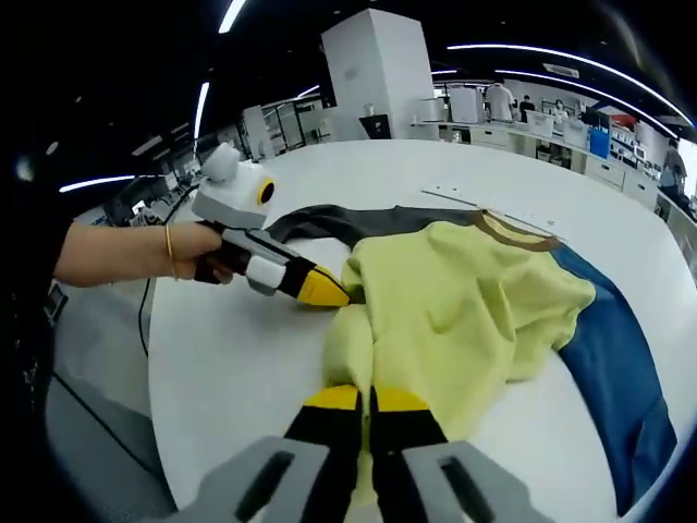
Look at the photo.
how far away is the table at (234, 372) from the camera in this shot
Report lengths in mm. 188 millimetres
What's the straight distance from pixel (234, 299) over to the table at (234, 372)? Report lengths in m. 0.119 metres
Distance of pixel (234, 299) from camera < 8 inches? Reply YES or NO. NO
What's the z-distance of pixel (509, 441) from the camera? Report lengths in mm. 101 millimetres
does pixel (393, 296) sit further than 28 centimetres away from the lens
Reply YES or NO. NO
